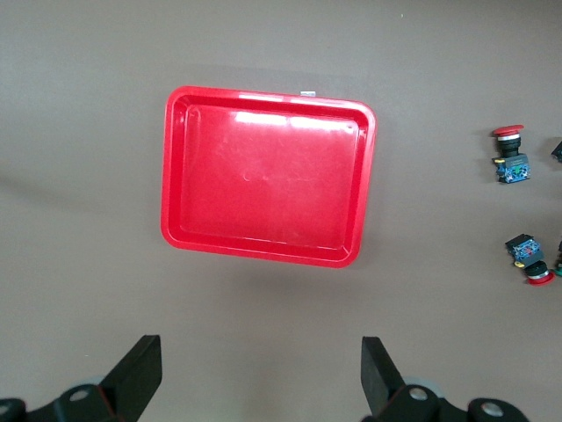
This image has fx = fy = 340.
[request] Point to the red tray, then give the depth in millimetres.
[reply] 267,175, 570 mm
